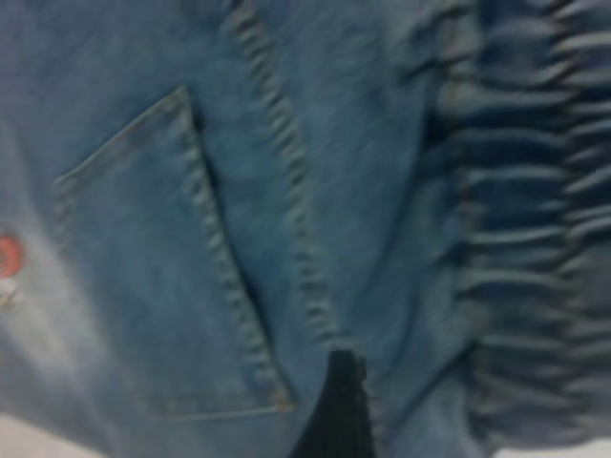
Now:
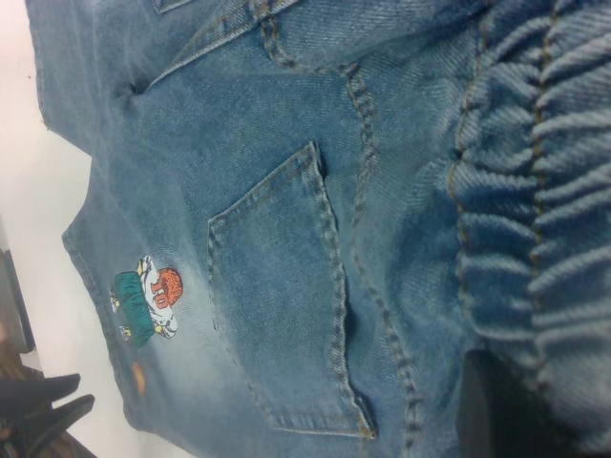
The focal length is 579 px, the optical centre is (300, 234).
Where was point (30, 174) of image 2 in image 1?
out of view
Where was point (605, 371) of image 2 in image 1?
moved
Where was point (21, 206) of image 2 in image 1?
out of view
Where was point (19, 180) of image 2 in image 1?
out of view
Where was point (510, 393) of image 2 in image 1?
on the gripper
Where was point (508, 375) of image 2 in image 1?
on the gripper
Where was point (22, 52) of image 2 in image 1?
out of view
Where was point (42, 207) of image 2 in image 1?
out of view
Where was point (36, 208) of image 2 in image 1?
out of view
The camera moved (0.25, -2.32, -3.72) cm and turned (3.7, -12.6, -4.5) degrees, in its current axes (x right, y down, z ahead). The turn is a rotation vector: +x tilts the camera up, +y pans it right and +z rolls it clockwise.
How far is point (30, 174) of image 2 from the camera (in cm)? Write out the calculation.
In image 1: out of view, so can't triangulate
Depth ≈ 66.0 cm
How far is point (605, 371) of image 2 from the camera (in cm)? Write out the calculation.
In image 1: it moved, so can't triangulate
Depth ≈ 10.8 cm
